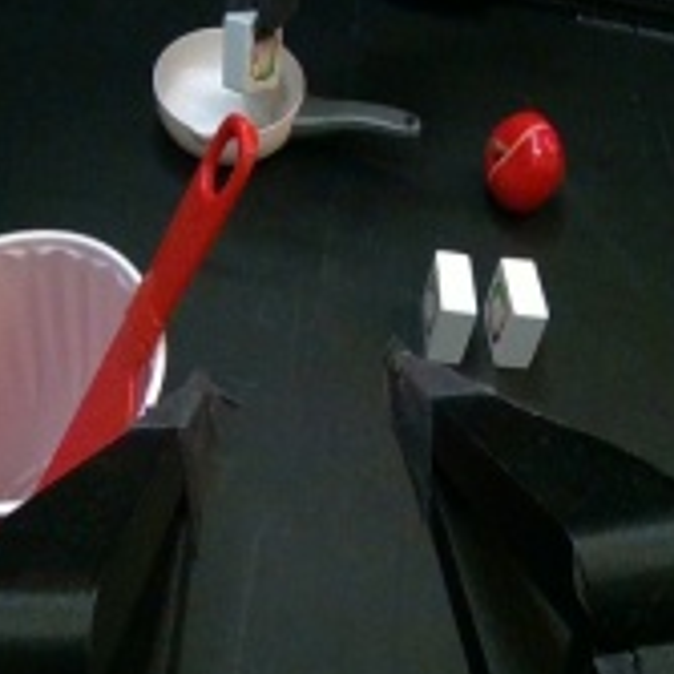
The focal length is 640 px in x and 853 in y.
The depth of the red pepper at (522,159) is 462 millimeters.
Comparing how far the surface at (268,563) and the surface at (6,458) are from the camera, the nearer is the surface at (6,458).
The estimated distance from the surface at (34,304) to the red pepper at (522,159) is 345 millimeters.
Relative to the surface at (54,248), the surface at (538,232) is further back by 246 millimeters.
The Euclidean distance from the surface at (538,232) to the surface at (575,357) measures 93 millimeters.
